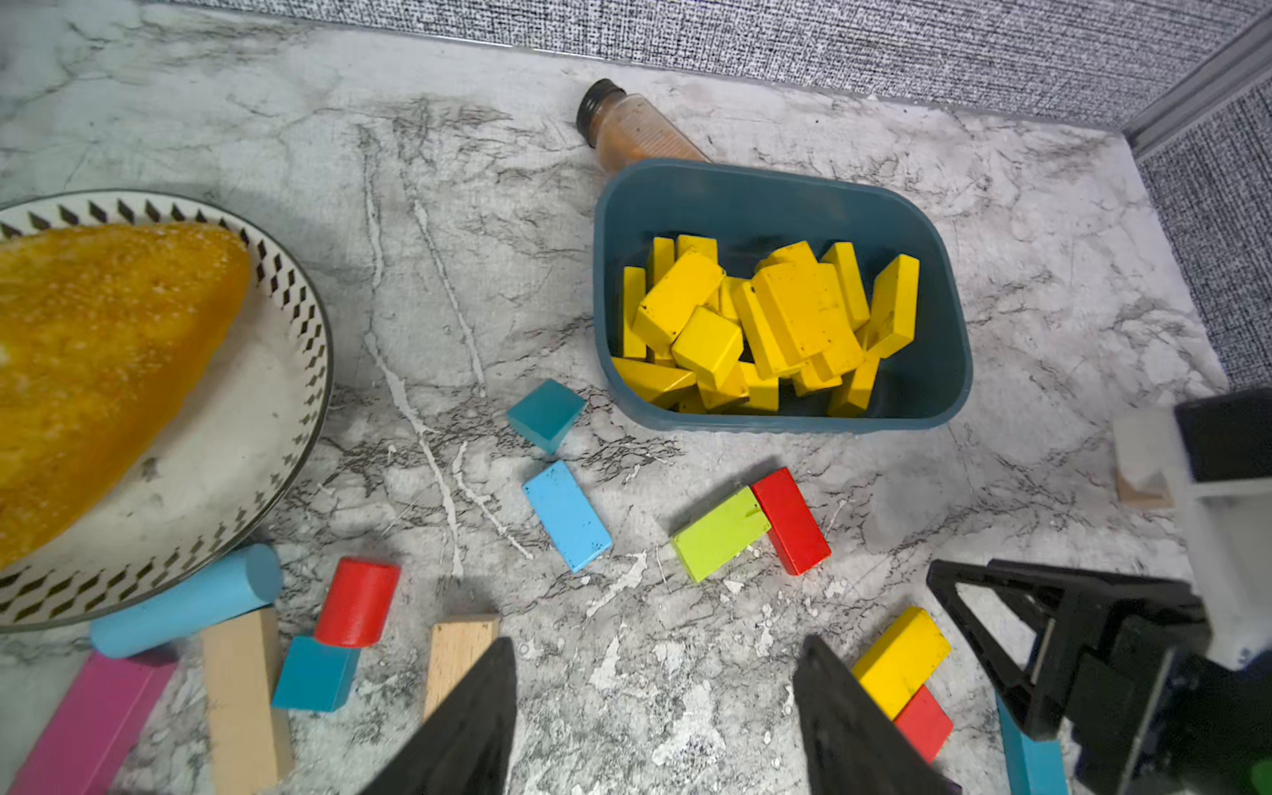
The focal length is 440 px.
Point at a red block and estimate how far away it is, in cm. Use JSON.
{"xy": [797, 536], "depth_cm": 28.0}
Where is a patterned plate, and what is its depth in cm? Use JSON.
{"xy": [218, 468], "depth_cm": 23.5}
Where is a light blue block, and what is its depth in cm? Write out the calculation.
Location: (572, 523)
Endpoints: (540, 473), (593, 558)
Size in the image = sqrt((593 - 540)^2 + (558 - 473)^2) = 100 px
Physical size ≈ 5.5 cm
Depth = focal length * physical size / size in the image = 440 * 5.5 / 100 = 24.2 cm
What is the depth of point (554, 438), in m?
0.251
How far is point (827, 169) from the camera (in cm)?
38.4
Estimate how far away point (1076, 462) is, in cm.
35.6
